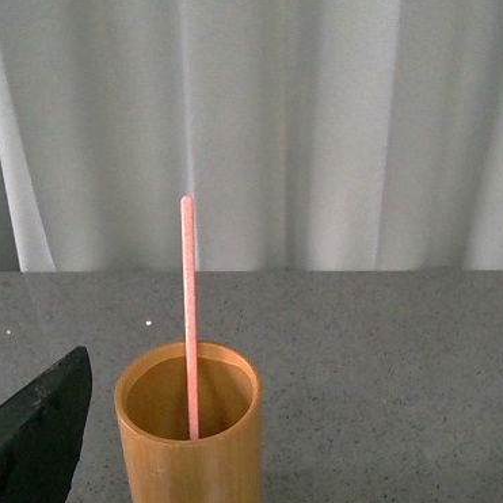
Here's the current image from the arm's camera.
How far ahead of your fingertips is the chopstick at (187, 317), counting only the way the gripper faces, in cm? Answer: 18.1
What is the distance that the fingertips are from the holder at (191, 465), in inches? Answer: 7.8
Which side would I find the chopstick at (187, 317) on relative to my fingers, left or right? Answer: left
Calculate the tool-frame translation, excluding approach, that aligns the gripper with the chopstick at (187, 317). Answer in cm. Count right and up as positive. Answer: (-5.1, -13.2)
